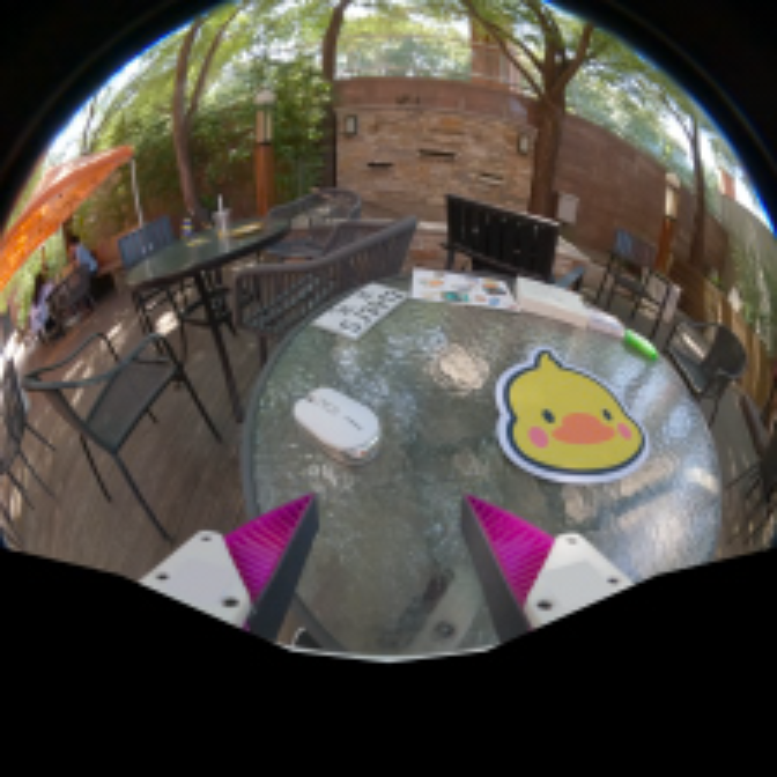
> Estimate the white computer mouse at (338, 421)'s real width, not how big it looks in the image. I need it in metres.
Looks like 0.054 metres.
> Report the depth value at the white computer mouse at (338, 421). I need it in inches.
It's roughly 11.4 inches from the lens.
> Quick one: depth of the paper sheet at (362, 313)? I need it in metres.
The depth is 0.479 metres.
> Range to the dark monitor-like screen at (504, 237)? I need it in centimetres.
That's 95.4 centimetres.
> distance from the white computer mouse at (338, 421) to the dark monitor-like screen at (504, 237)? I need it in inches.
Estimated: 39.4 inches.
